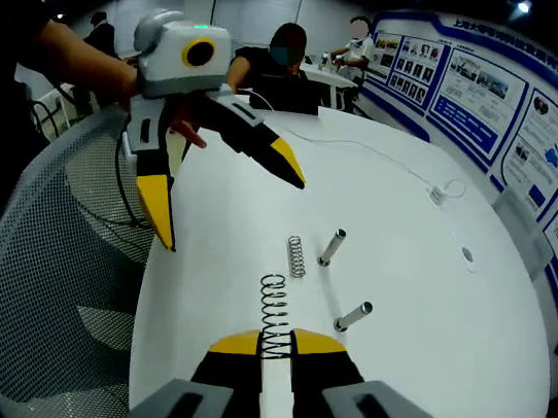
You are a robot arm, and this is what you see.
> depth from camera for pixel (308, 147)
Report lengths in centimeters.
I'd estimate 48.5 centimetres.
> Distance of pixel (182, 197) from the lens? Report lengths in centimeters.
Somewhere near 30.1 centimetres.
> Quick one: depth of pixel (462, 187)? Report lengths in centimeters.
Maybe 62.4 centimetres.
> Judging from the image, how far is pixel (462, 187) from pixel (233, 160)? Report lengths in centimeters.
I'd say 83.9 centimetres.
